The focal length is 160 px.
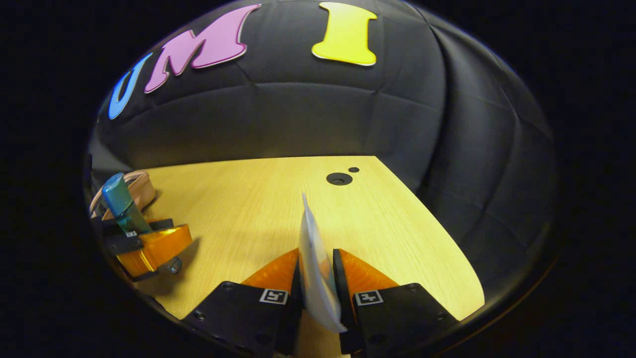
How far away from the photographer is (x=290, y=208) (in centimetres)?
25.7

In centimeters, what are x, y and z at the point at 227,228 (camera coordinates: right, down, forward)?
(-14.0, 8.0, 20.7)

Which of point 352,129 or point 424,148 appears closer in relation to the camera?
point 352,129

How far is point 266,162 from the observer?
423mm

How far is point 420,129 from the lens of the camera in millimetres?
406

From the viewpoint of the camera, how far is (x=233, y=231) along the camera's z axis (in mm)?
203

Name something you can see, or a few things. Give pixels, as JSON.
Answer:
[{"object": "thin white tube", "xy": [315, 258]}]

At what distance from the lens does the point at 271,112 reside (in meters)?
0.346

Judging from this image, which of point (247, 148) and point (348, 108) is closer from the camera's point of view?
point (348, 108)

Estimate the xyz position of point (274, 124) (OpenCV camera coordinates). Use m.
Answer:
(-0.114, -0.172, 0.372)

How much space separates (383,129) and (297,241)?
1.316ft

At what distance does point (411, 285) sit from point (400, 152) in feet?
1.609

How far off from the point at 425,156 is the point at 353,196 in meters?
0.402

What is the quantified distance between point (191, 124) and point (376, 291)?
538 millimetres

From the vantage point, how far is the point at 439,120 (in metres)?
0.384

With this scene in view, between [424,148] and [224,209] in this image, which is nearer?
[224,209]

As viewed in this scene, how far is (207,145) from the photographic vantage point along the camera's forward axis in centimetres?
38.3

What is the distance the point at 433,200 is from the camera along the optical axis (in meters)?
0.472
